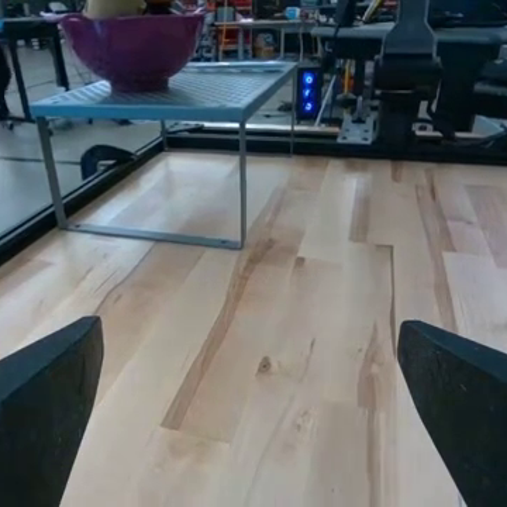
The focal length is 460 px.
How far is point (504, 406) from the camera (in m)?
0.074
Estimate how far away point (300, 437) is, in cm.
33.5
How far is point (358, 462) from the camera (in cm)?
31.7
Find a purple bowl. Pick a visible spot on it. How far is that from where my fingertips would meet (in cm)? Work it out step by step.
Where the fingertips would meet: at (253, 337), depth: about 11.0 cm
Purple bowl: at (137, 48), depth: about 52.6 cm
Ahead = object depth - fingertip depth = 52.6 - 11.0 = 41.6 cm
Right of the fingertips: about -9.5 cm
Down from the fingertips: about -26.1 cm
Straight-line distance = sqrt(ahead^2 + right^2 + down^2) = sqrt(41.6^2 + (-9.5)^2 + (-26.1)^2) = 50.0 cm
